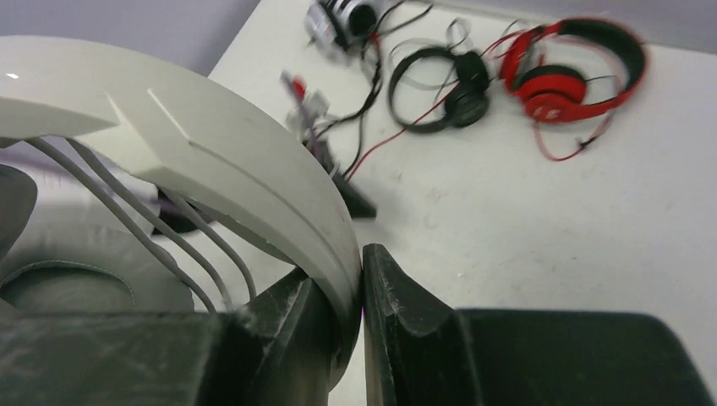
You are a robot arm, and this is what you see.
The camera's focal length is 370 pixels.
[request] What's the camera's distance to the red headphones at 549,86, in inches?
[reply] 19.4
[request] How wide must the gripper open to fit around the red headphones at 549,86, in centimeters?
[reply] 19.6
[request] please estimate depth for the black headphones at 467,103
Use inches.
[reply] 21.4
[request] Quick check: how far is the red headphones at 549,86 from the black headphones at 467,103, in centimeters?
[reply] 10.9
